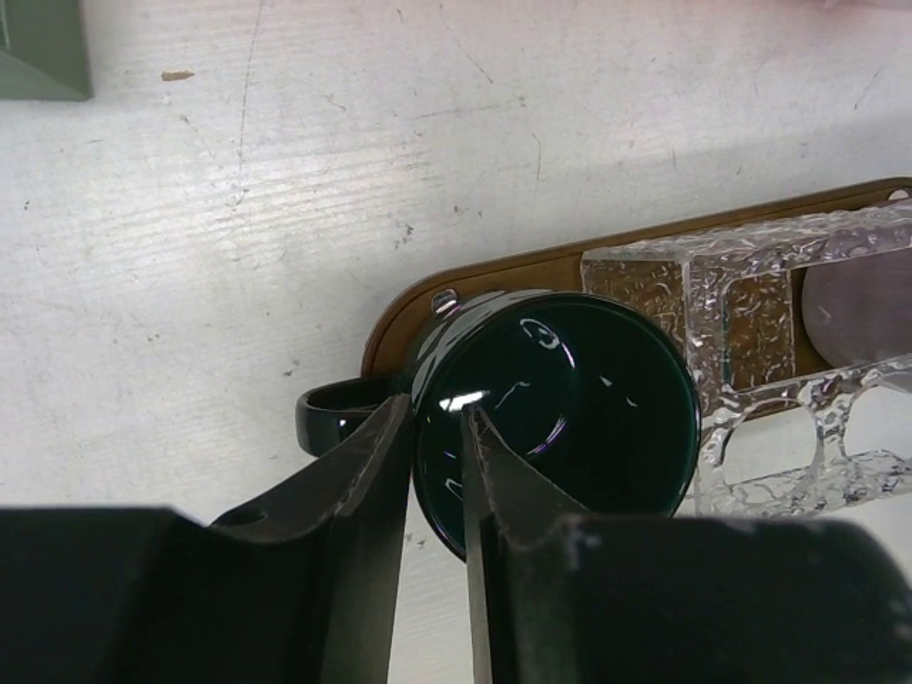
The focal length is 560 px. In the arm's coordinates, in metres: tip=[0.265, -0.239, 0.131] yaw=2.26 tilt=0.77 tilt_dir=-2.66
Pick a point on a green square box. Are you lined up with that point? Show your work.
Green square box: at (43, 39)
Where the gripper would land if lowered vertically: (432, 410)
Gap right in the image ≈ -0.122 m
Gap up in the image ≈ 0.115 m
Image right, in the arm's axes = (cos(yaw), sin(yaw)) = (cos(2.26), sin(2.26)) = (-0.636, 0.772)
Image up, in the arm's axes = (-sin(yaw), cos(yaw)) = (-0.772, -0.636)
Move = gap right · image right + gap up · image up = -0.122 · (-0.636, 0.772) + 0.115 · (-0.772, -0.636) = (-0.011, -0.167) m
New position = tip + move = (0.265, -0.239) + (-0.011, -0.167) = (0.254, -0.406) m
Distance to move = √((-0.011)² + (-0.167)²) = 0.167 m
Lined up (within 0.02 m)? 0.167 ≥ 0.02, so no
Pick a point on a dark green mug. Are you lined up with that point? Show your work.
Dark green mug: at (584, 388)
Where the gripper would land if lowered vertically: (432, 410)
Gap right in the image ≈ 0.060 m
Gap up in the image ≈ -0.004 m
Image right, in the arm's axes = (cos(yaw), sin(yaw)) = (cos(2.26), sin(2.26)) = (-0.636, 0.772)
Image up, in the arm's axes = (-sin(yaw), cos(yaw)) = (-0.772, -0.636)
Move = gap right · image right + gap up · image up = 0.060 · (-0.636, 0.772) + (-0.004) · (-0.772, -0.636) = (-0.035, 0.049) m
New position = tip + move = (0.265, -0.239) + (-0.035, 0.049) = (0.230, -0.190) m
Distance to move = √((-0.035)² + 0.049²) = 0.060 m
Lined up (within 0.02 m)? 0.060 ≥ 0.02, so no
